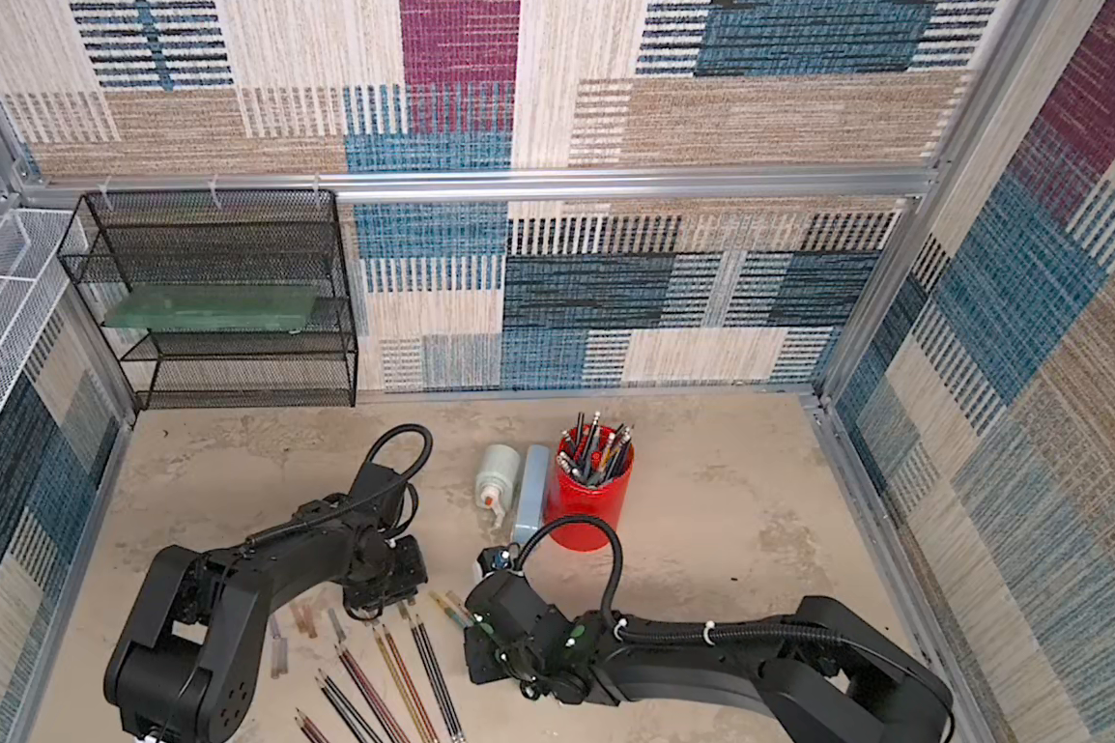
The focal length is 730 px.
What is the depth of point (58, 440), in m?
1.066
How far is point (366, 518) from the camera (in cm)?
75.4
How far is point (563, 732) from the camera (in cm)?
87.6
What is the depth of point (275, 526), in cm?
63.7
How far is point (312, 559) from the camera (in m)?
0.654
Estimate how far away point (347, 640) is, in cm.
96.0
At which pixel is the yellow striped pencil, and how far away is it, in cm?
(380, 639), 95.6 cm
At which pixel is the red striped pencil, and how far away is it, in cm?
(321, 736), 87.2 cm
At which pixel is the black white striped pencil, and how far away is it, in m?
(331, 700), 0.901 m
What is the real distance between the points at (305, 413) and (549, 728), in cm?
64.5
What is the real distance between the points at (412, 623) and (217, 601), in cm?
43.5
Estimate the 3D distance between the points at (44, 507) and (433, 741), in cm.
62.8
